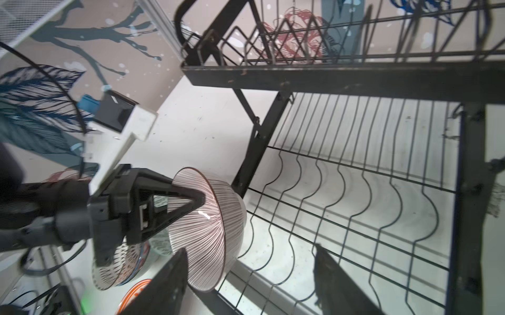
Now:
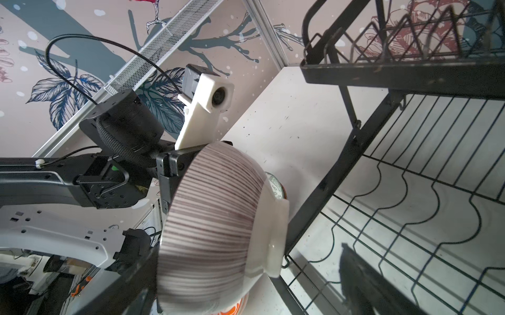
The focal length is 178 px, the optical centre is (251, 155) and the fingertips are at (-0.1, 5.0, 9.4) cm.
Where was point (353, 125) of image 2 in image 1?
[253, 122]
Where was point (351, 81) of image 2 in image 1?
[227, 84]
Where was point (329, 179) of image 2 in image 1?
[241, 174]
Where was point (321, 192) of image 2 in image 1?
[236, 188]
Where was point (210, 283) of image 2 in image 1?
out of view
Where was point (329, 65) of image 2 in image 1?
[206, 68]
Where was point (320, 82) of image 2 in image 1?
[203, 84]
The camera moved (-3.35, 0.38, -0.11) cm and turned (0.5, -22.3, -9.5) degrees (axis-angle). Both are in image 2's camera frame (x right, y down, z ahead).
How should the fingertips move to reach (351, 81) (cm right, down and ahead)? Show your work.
Match in image 1: (227, 84)
Lens distortion: small
Without the rotation = (227, 84) rotated by (-0.5, 22.3, 9.5) degrees = (310, 86)
Disparity in x = 310 - 351 = -41 px
Pixels from centre = 310 - 251 = 59 px
Depth = (focal length * move right - pixels from centre * move ahead) / disparity = (178 * (-3.35) - 59 * (-0.11)) / (-41) = (-596.3 - (-6.49)) / (-41) = -589.81 / (-41) = 14.4 cm
Right of the camera ~ 8.1 cm
Down from the camera ~ -5.6 cm
From the fingertips = (right, down, depth) - fingertips = (8.1, -5.6, 14.4) - (-0.1, 5.0, 9.4) = (8.2, -10.6, 5.0) cm
If I closed now, would that point be between the fingertips? no
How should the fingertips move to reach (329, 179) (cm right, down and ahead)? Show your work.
Match in image 1: (241, 174)
Lens distortion: small
Without the rotation = (241, 174) rotated by (-0.5, 22.3, 9.5) degrees = (309, 181)
Disparity in x = 309 - 329 = -20 px
Pixels from centre = 309 - 251 = 58 px
Depth = (focal length * move right - pixels from centre * move ahead) / disparity = (178 * (-3.35) - 58 * (-0.11)) / (-20) = (-596.3 - (-6.38)) / (-20) = -589.92 / (-20) = 29.5 cm
Right of the camera ~ 12.9 cm
Down from the camera ~ 3.8 cm
From the fingertips = (right, down, depth) - fingertips = (12.9, 3.8, 29.5) - (-0.1, 5.0, 9.4) = (13.0, -1.2, 20.1) cm
If I closed now, would that point be between the fingertips? no
